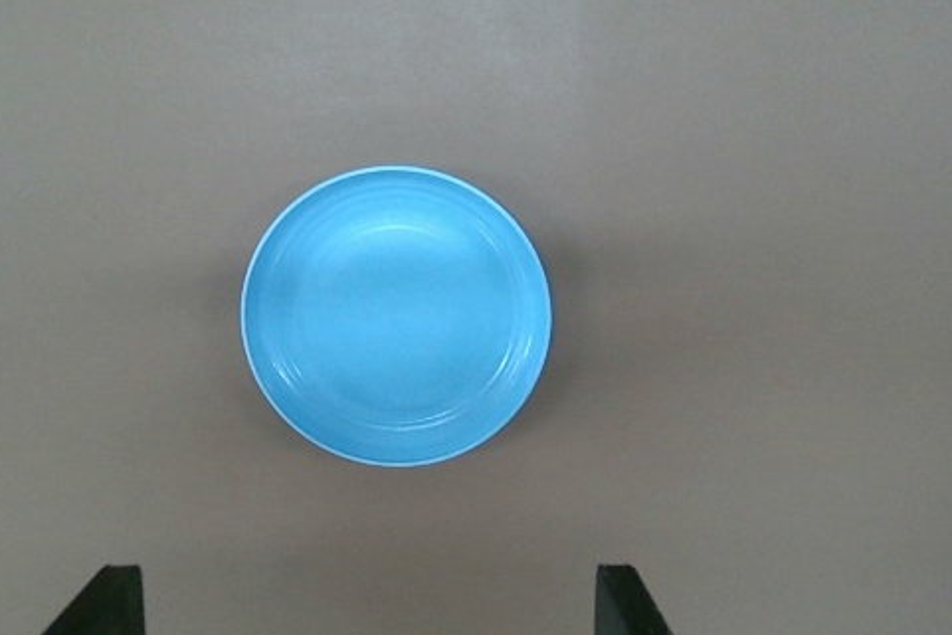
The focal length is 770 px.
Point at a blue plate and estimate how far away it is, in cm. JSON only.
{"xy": [394, 293], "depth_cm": 50.9}
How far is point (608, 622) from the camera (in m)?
0.14
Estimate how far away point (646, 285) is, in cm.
50.9
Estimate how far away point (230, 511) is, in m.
0.55
